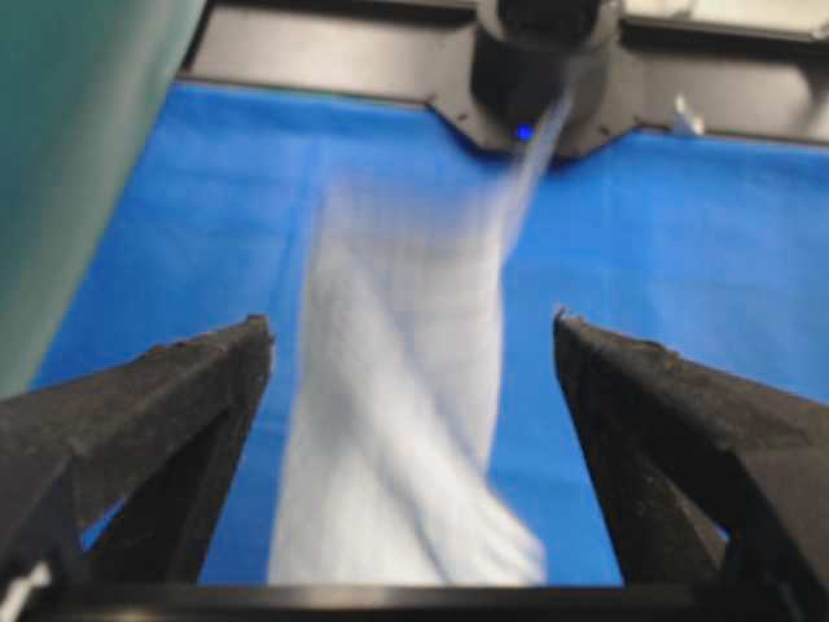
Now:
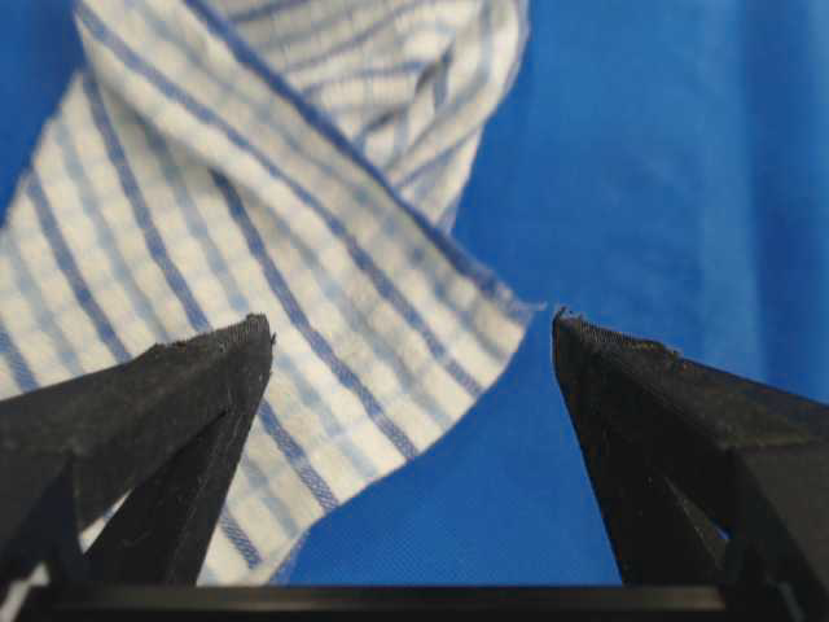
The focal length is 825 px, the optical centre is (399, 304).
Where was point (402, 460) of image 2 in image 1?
out of view
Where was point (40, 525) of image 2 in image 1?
on the gripper
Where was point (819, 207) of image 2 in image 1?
out of view
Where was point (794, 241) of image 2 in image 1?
out of view
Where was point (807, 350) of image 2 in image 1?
out of view
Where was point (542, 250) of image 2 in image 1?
out of view
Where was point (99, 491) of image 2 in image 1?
on the gripper
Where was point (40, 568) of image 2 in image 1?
on the gripper
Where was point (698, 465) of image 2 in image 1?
on the gripper
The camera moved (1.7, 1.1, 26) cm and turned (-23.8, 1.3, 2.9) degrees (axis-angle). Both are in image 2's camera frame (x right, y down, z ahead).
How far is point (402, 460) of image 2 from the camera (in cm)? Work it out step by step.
Match in image 1: out of view, so can't triangulate
Depth by eye ≈ 23.6 cm
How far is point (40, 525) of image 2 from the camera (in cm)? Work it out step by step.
Match in image 1: it moves with the camera, so can't triangulate
Depth by eye ≈ 8.9 cm
